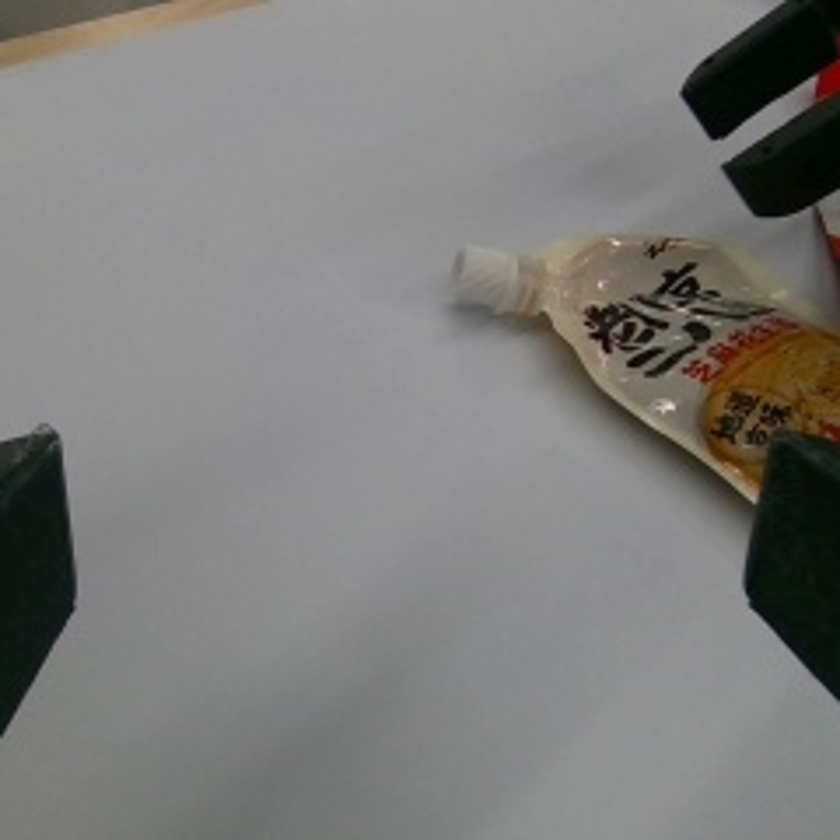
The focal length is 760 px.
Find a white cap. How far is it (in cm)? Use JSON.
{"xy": [491, 285], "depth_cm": 23.5}
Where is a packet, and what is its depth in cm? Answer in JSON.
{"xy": [705, 344], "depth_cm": 21.9}
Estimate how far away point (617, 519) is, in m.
0.19
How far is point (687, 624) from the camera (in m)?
0.17
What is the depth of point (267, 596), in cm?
17.8
